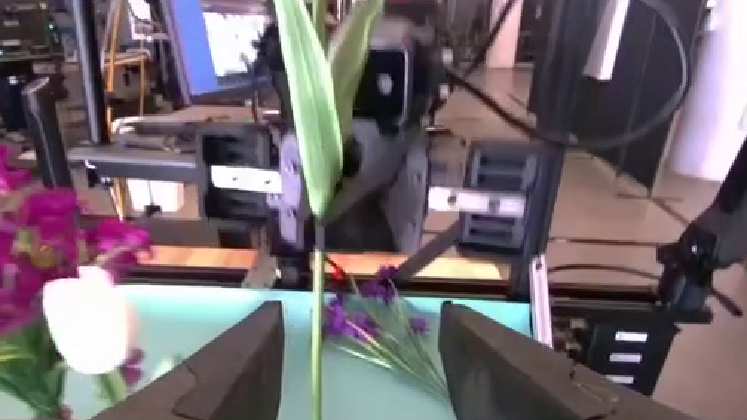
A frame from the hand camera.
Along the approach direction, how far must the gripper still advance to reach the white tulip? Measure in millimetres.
83
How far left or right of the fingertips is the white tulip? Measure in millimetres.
left: 109
